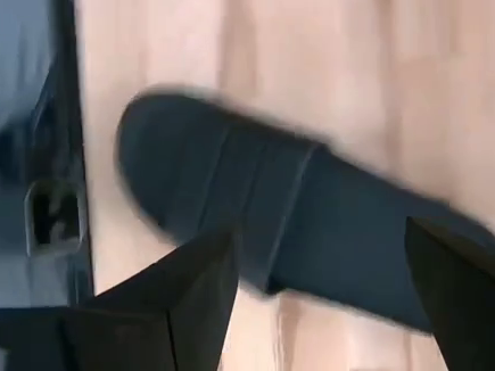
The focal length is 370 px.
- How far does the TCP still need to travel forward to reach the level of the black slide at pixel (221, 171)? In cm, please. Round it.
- About 9 cm along the axis.
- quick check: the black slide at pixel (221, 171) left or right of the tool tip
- It's left for the black slide at pixel (221, 171).
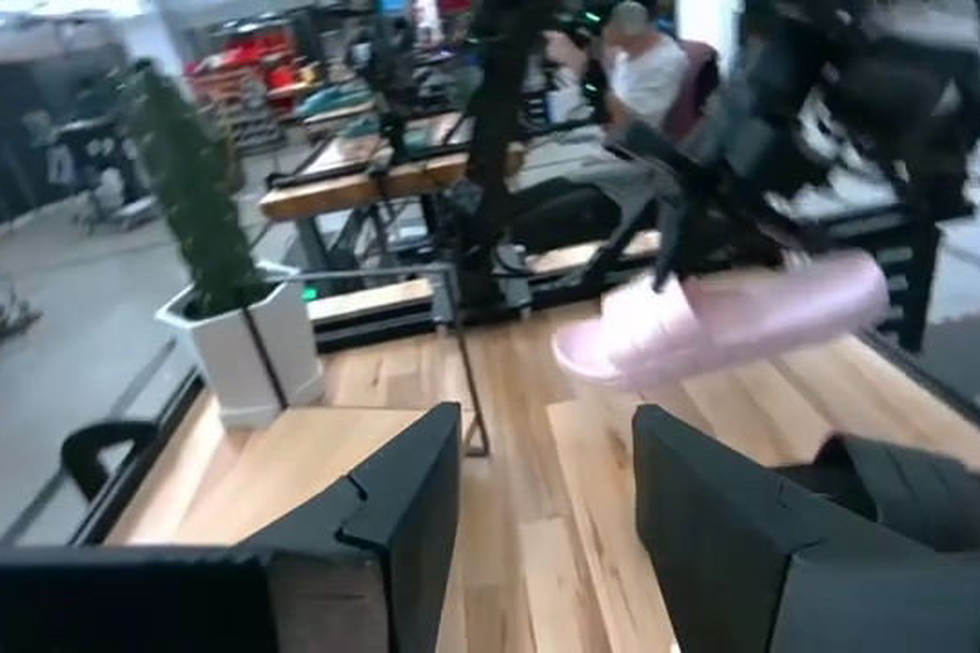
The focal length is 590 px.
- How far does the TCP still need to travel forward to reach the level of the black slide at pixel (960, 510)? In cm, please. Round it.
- About 18 cm along the axis.
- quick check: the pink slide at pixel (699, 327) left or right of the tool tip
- It's right for the pink slide at pixel (699, 327).
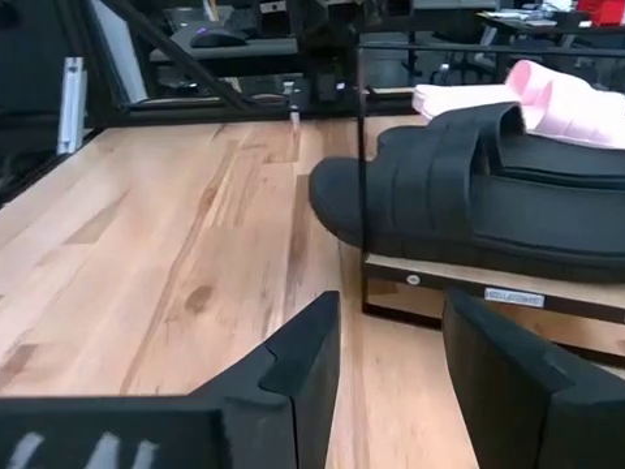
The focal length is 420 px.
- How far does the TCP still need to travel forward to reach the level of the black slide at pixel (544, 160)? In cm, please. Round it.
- About 26 cm along the axis.
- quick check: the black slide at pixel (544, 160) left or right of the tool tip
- It's right for the black slide at pixel (544, 160).
